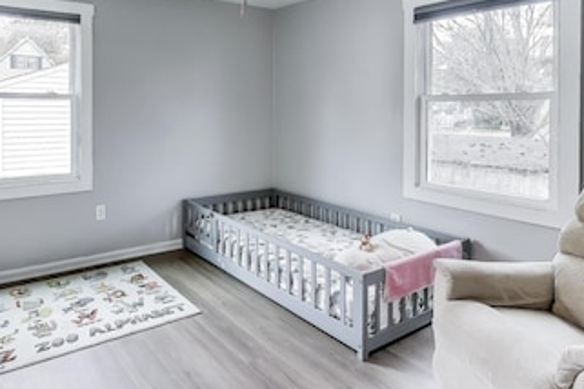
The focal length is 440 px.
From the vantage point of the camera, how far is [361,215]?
3.99 metres

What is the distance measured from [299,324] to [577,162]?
6.28ft

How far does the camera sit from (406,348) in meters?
2.82

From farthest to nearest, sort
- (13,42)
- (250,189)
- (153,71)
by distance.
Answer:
1. (250,189)
2. (153,71)
3. (13,42)

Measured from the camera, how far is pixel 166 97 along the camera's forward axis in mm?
3939

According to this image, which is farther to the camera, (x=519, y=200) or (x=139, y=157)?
(x=139, y=157)

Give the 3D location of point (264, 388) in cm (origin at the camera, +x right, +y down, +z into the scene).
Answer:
(-17, 95, 232)

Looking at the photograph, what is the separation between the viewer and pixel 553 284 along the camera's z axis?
92.7 inches

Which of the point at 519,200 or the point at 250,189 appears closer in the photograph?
the point at 519,200

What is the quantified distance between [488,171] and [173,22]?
2900 millimetres

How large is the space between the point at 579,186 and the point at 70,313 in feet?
10.7

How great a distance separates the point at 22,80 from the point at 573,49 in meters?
3.78

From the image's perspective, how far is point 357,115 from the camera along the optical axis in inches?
157

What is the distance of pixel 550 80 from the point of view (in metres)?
2.95

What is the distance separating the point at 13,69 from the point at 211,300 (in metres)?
2.37

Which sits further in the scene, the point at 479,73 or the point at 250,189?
the point at 250,189

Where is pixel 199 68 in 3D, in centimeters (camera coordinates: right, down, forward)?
(-94, -126, 413)

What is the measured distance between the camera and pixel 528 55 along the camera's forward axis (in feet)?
9.89

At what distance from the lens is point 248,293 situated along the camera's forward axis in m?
3.38

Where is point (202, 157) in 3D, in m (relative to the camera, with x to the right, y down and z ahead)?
(-0.93, -0.39, 4.32)

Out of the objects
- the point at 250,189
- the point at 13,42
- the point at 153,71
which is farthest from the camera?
the point at 250,189

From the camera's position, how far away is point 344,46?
13.1ft

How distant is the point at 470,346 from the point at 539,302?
527 millimetres
